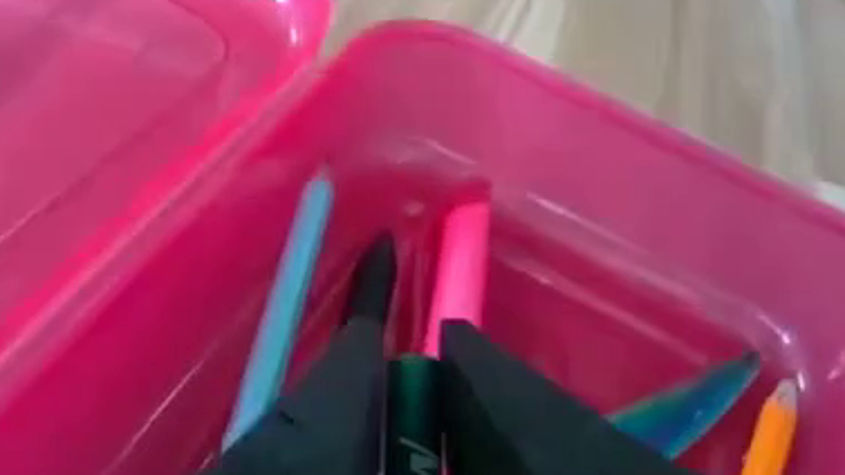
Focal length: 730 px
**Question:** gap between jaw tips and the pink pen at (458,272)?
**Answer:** 0.049 metres

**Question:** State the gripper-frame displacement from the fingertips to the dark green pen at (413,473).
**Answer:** 0.003 metres to the left, 0.003 metres down, 0.023 metres back

